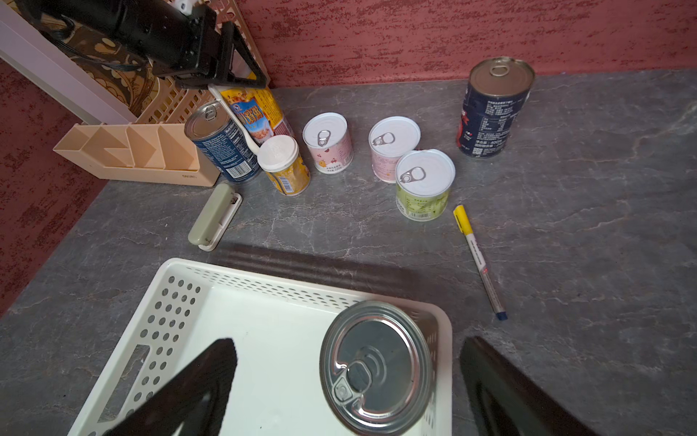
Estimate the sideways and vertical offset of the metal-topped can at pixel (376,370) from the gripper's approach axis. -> right by 24 millimetres; down by 95 millimetres
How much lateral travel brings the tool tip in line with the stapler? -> left by 211 millimetres
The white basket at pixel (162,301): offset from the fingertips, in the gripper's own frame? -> left by 226 millimetres; down by 137 millimetres; forward by 159 millimetres
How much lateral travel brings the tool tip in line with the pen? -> right by 167 millimetres
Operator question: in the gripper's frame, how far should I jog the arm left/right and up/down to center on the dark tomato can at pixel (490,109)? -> right by 186 millimetres; up by 59 millimetres
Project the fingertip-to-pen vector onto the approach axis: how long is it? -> 187 millimetres
